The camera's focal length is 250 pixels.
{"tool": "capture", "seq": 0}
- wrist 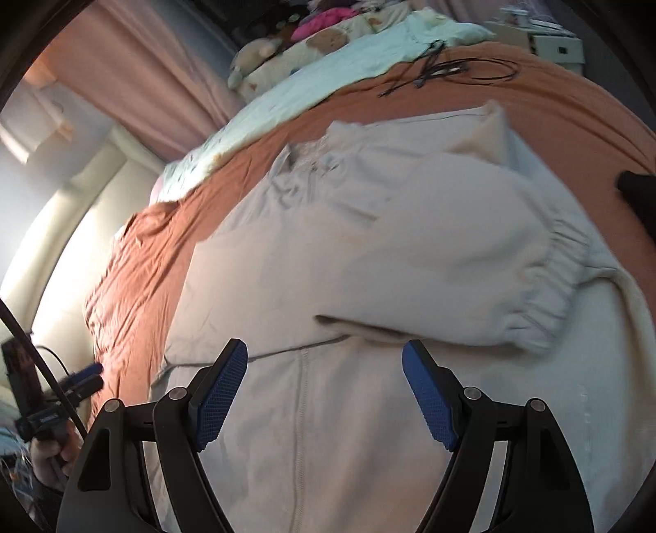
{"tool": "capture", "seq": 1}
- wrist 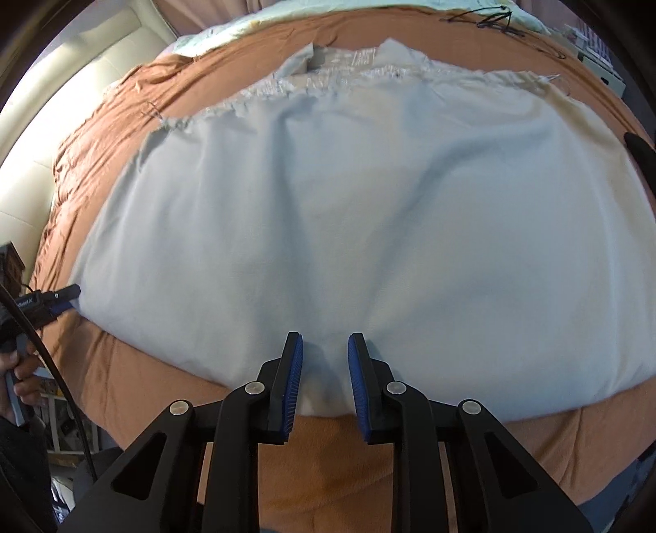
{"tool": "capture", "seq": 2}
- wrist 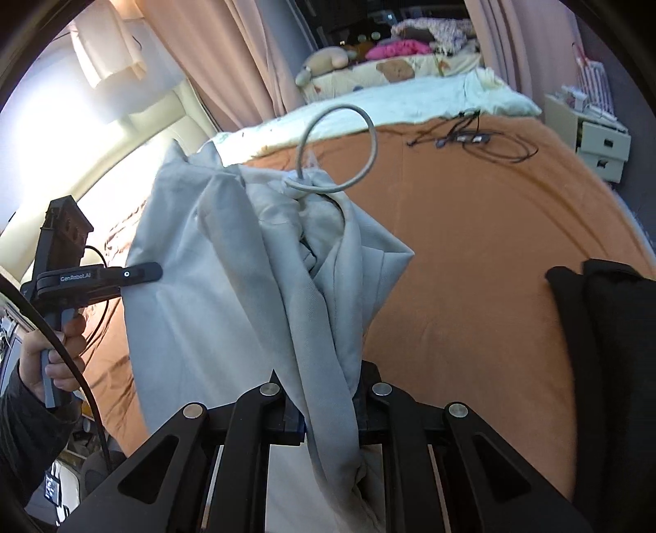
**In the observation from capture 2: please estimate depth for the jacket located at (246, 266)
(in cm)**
around 8.8 centimeters

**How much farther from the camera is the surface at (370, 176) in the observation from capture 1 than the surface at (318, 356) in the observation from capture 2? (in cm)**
5.6 centimeters

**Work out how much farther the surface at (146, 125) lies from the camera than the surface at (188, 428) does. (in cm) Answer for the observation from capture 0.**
around 101.7 centimeters

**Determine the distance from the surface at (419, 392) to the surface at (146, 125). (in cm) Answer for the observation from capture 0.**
around 182.0 centimeters

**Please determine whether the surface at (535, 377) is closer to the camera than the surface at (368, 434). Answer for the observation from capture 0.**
yes

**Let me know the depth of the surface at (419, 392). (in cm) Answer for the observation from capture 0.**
around 9.5 centimeters

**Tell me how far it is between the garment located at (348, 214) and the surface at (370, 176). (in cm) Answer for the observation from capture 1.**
around 2.7 centimeters

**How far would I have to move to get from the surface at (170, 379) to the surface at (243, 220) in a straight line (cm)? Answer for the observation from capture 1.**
around 11.5 centimeters

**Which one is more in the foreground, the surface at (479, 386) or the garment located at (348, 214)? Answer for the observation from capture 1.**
the surface at (479, 386)

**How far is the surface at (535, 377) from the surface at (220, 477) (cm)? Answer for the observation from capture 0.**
around 38.1 centimeters

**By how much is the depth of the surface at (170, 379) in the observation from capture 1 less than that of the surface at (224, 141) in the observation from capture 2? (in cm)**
95.1 centimeters

